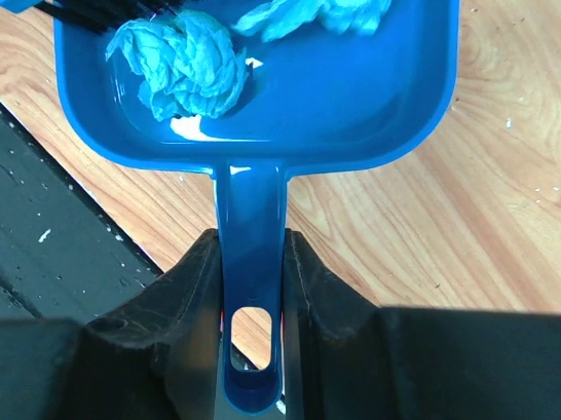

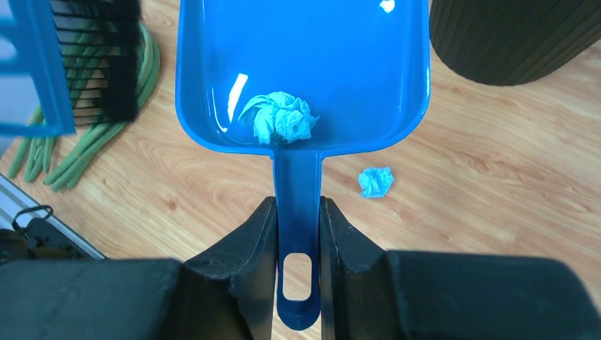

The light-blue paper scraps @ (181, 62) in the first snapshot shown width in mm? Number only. 35
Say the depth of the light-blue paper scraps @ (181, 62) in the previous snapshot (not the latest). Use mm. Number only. 129
